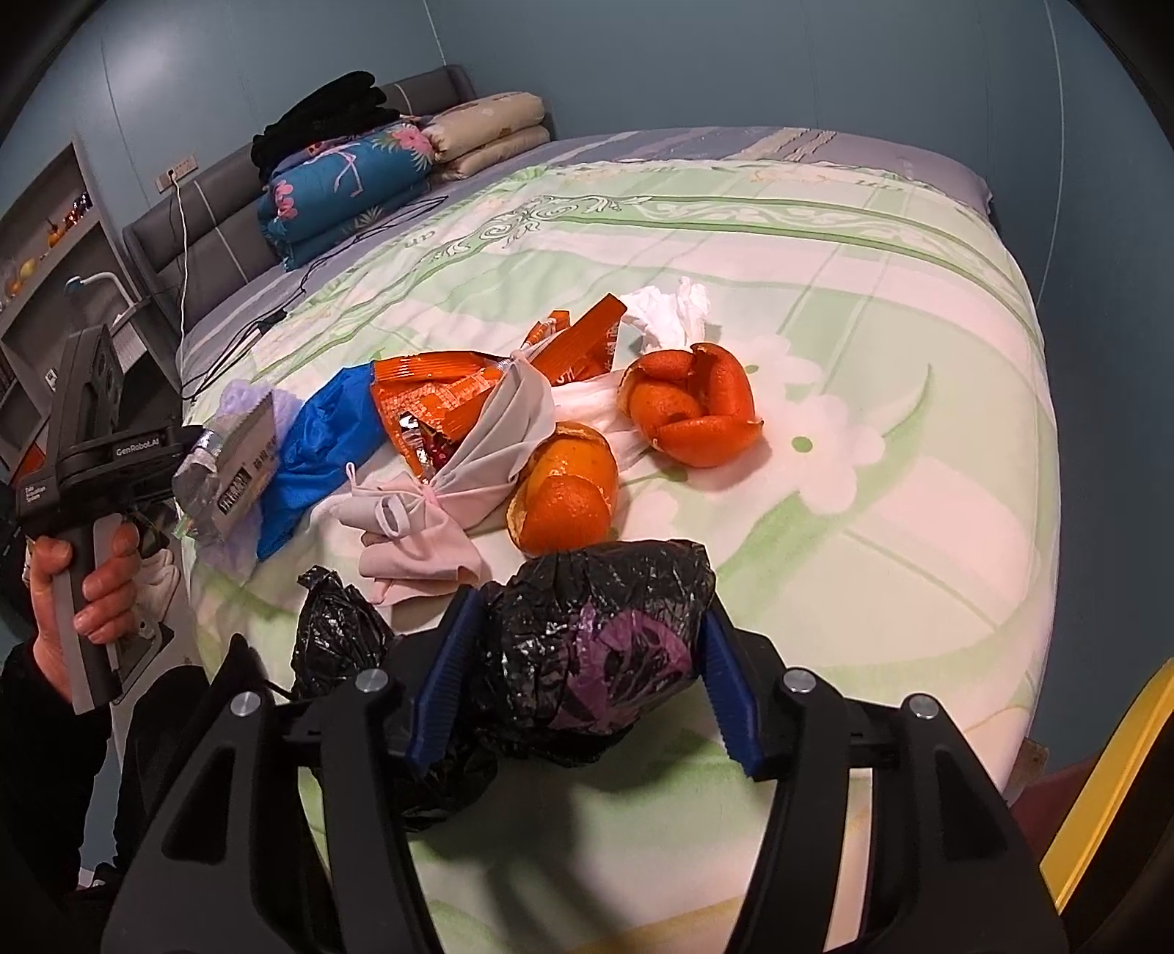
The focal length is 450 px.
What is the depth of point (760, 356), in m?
0.230
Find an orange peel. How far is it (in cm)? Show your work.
Location: (690, 402)
Endpoints: (635, 425), (750, 387)
Size in the image = √((750 - 635)² + (425 - 387)²) = 121 px
Actual size ≈ 5.1 cm
Distance from the camera = focal length × actual size / size in the image = 450 × 5.1 / 121 = 19.0 cm
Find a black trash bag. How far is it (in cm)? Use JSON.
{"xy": [588, 641], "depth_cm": 9.1}
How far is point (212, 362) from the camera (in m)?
0.798
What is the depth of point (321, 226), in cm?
112.6
